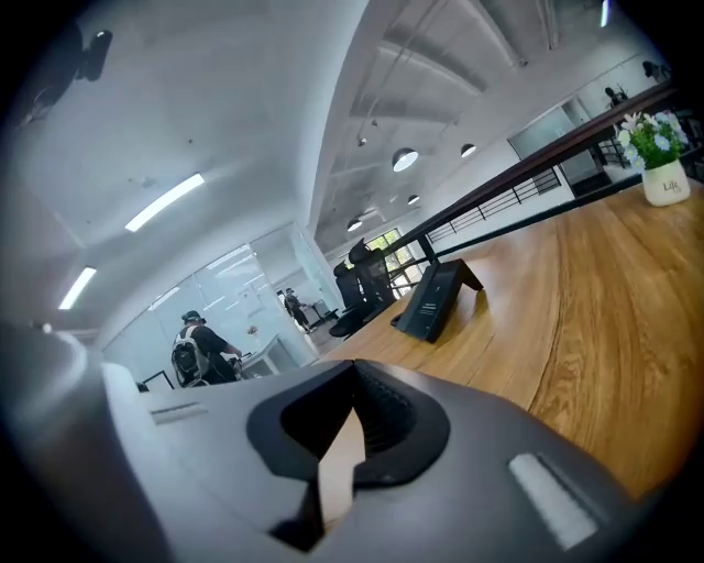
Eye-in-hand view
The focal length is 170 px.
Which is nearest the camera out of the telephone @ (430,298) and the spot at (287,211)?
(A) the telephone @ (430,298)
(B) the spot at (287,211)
(A)
